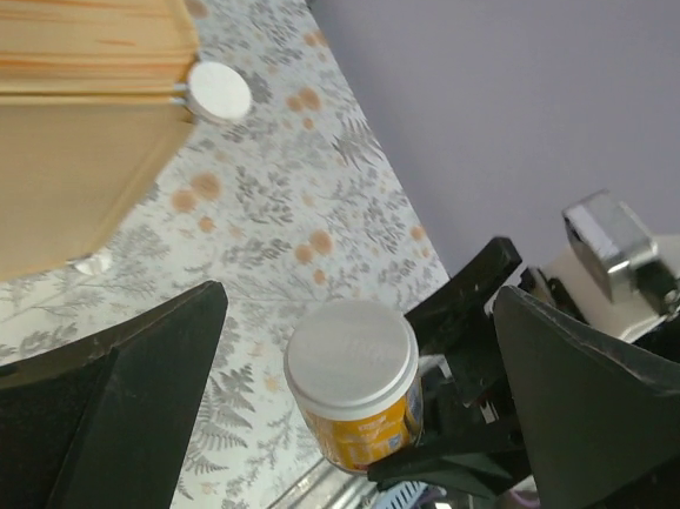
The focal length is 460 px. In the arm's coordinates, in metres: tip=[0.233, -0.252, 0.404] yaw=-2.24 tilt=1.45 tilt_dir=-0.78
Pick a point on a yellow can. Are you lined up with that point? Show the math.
Yellow can: at (351, 356)
Where the gripper would land if it went straight down: (68, 420)
Error right in the image ≈ 0.051 m
Error up in the image ≈ 0.000 m
Image right, in the arm's axes = (cos(yaw), sin(yaw)) = (cos(-2.24), sin(-2.24)) = (-0.620, -0.784)
Image up, in the arm's axes = (-sin(yaw), cos(yaw)) = (0.784, -0.620)
Move = error right · image right + error up · image up = 0.051 · (-0.620, -0.784) + 0.000 · (0.784, -0.620) = (-0.032, -0.040) m
New position = tip + move = (0.233, -0.252) + (-0.032, -0.040) = (0.201, -0.292) m
Distance to move = √((-0.032)² + (-0.040)²) = 0.051 m
Lined up (within 0.02 m)? 0.051 ≥ 0.02, so no
